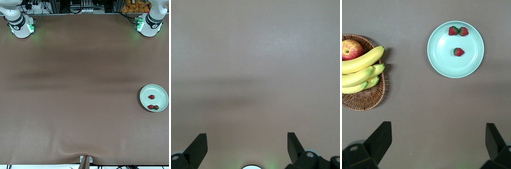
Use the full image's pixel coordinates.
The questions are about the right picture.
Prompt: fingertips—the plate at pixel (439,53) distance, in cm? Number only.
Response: 43.8

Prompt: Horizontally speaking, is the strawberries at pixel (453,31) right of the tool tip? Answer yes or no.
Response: Yes.

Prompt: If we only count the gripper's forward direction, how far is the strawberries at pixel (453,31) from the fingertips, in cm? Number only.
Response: 39.4

